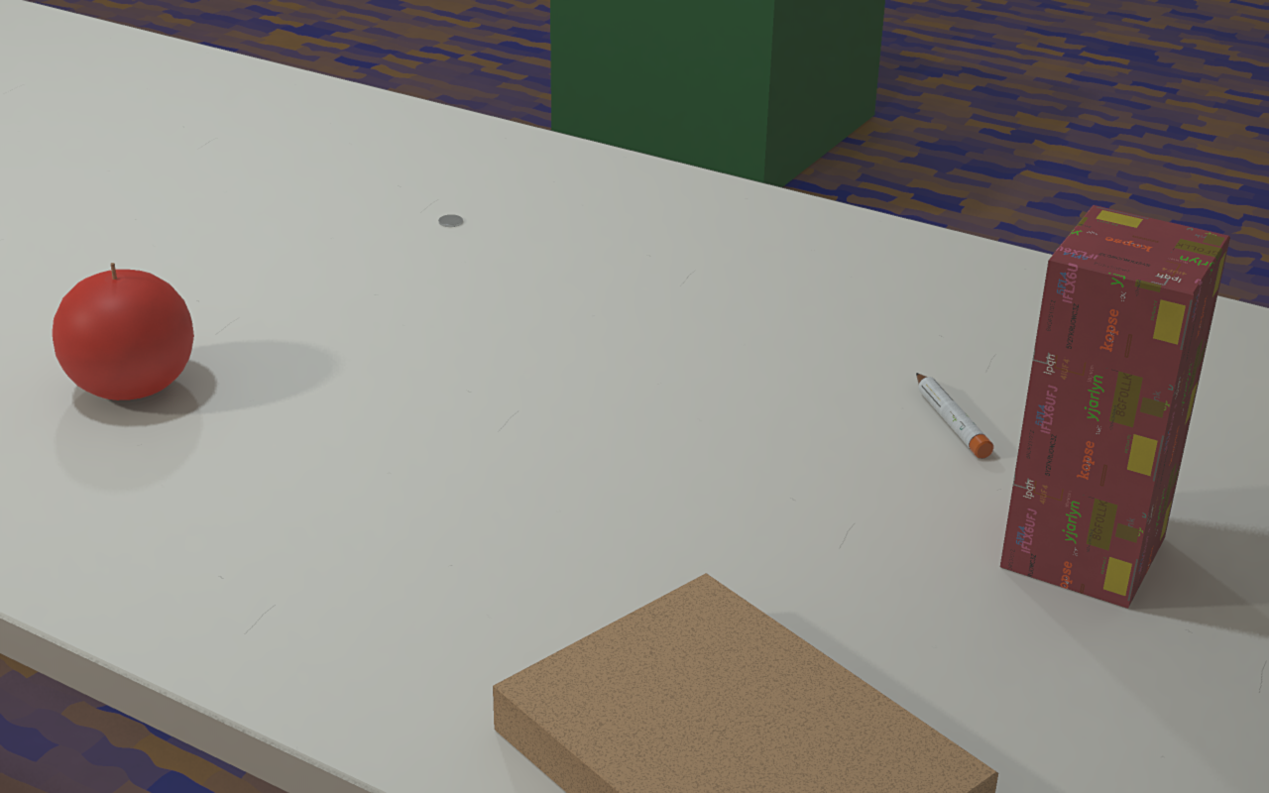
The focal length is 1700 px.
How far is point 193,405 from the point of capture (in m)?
1.05

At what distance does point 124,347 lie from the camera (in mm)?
1009

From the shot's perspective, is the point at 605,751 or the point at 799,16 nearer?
the point at 605,751

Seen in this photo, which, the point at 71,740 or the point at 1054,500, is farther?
the point at 71,740

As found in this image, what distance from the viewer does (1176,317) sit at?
0.81m

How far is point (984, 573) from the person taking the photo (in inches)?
36.09

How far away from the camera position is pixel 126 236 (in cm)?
125.2

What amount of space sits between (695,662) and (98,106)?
0.91 metres

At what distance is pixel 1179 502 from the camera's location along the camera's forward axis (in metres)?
0.98

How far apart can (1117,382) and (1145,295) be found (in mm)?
49

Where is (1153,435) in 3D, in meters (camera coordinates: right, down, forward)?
(0.256, 0.019, 0.839)

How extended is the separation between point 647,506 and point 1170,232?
1.046ft

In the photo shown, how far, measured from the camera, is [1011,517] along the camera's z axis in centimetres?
90.2

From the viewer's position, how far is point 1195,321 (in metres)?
0.82

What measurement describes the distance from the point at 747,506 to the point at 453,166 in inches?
20.40

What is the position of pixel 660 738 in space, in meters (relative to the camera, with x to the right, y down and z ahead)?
(0.012, 0.153, 0.761)

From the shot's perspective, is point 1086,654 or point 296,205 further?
point 296,205
